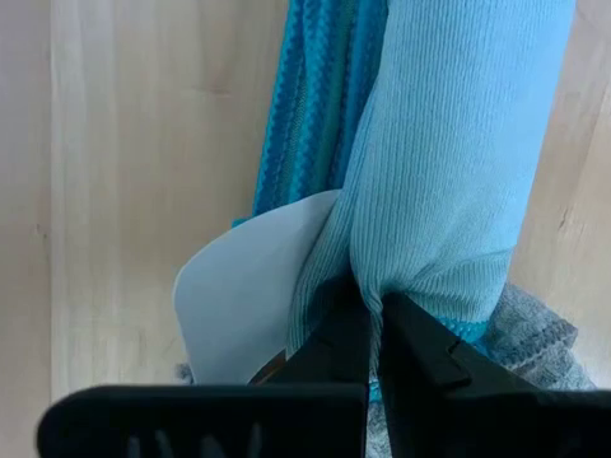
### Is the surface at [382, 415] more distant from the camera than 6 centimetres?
yes

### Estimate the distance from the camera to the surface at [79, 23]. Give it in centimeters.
8.4 centimetres

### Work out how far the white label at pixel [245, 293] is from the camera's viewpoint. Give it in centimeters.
9.3 centimetres

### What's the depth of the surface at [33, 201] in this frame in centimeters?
9.0 centimetres

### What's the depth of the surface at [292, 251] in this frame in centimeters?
9.2 centimetres

